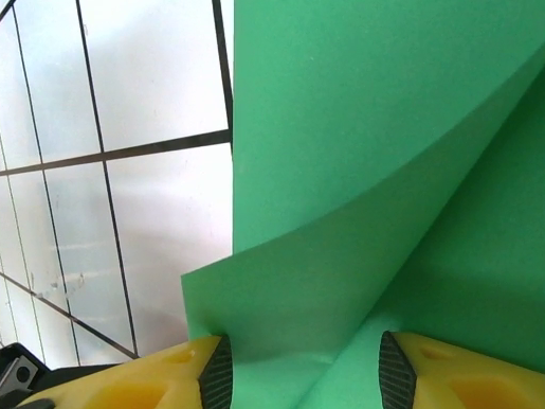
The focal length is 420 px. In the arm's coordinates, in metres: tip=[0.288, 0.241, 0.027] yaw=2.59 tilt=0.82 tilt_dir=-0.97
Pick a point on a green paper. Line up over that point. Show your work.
Green paper: at (385, 61)
Going straight down, the gripper lands at: (326, 345)
Offset right in the image ≈ 0.011 m
Offset up in the image ≈ 0.063 m
Image right, in the arm's axes = (cos(yaw), sin(yaw)) = (cos(2.59), sin(2.59)) = (-0.852, 0.524)
Image up, in the arm's axes = (-sin(yaw), cos(yaw)) = (-0.524, -0.852)
Move = offset right × image right + offset up × image up = 0.011 × (-0.852, 0.524) + 0.063 × (-0.524, -0.852) = (-0.042, -0.048) m
New position = tip + move = (0.288, 0.241) + (-0.042, -0.048) = (0.246, 0.193) m
Distance to move = √((-0.042)² + (-0.048)²) = 0.064 m
Already lined up (within 0.02 m)? 0.064 ≥ 0.02, so no
